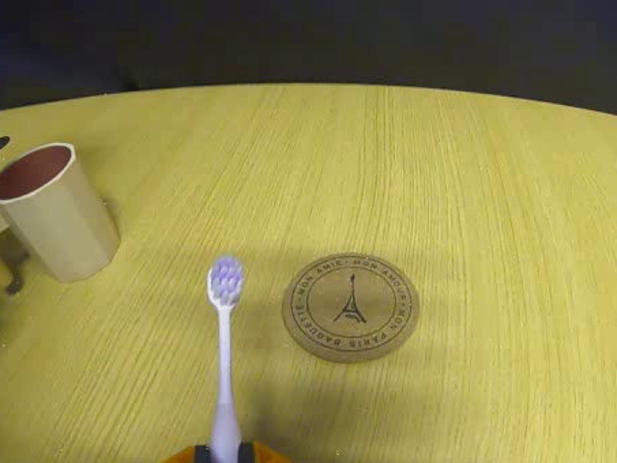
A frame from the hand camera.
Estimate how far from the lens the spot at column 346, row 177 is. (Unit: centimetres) 39.6
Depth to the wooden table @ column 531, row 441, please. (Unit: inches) 8.1
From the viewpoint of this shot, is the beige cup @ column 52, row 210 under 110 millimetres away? no
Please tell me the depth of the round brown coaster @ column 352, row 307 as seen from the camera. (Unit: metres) 0.285
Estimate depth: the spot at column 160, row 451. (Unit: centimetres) 21.3
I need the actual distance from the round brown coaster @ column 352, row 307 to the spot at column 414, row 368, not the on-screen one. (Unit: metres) 0.063
